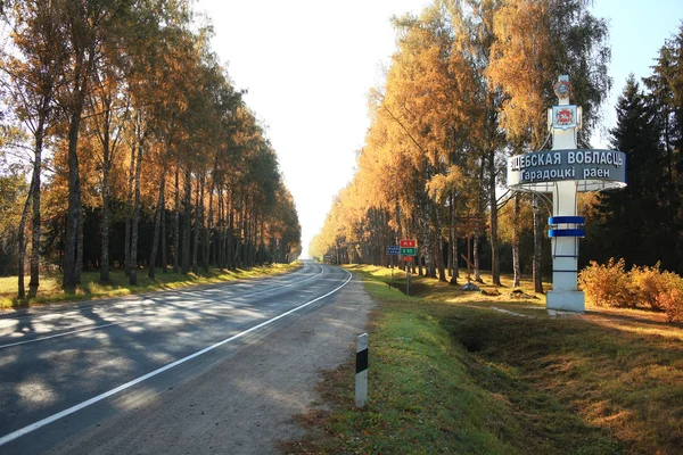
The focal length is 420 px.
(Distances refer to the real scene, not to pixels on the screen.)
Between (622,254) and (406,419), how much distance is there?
34.7 metres

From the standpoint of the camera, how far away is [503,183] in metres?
27.9

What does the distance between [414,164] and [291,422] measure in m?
23.6

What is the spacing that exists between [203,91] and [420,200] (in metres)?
16.6

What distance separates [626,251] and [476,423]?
33.2 m

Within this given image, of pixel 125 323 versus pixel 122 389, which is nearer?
pixel 122 389

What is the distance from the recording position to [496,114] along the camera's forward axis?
76.3ft

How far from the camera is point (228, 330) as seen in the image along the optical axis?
10.7 m

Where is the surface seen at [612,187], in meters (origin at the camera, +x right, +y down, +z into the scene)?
(9.45, -1.41, 14.78)

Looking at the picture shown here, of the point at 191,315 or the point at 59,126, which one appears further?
the point at 59,126

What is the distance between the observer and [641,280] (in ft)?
46.1

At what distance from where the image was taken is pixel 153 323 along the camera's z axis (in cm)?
1130

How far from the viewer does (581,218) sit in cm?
1429

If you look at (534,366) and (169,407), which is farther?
(534,366)

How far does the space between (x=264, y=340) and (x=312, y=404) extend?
429 cm

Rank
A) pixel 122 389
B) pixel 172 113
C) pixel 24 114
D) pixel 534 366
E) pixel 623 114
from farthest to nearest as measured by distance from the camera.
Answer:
pixel 623 114 → pixel 172 113 → pixel 24 114 → pixel 534 366 → pixel 122 389

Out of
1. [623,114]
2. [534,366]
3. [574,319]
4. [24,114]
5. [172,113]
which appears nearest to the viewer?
[534,366]

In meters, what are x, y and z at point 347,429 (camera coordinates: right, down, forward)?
(0.07, 2.27, 4.78)

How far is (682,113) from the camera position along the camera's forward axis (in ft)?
96.2

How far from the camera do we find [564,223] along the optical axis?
1453 cm

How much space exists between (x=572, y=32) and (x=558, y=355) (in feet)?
49.5

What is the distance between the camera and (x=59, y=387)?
19.3 ft

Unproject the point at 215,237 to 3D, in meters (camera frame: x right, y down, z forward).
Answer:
(-19.94, 1.53, 67.31)
